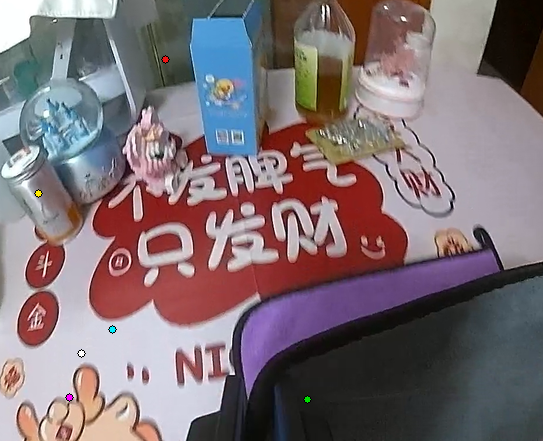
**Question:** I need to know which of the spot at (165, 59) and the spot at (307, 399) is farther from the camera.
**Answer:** the spot at (165, 59)

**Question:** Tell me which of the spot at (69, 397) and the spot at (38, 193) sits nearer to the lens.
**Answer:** the spot at (69, 397)

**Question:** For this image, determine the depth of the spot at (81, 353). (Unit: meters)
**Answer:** 0.28m

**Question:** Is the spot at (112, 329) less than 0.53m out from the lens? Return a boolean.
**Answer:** true

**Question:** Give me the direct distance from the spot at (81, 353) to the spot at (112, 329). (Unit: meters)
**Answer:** 0.04m

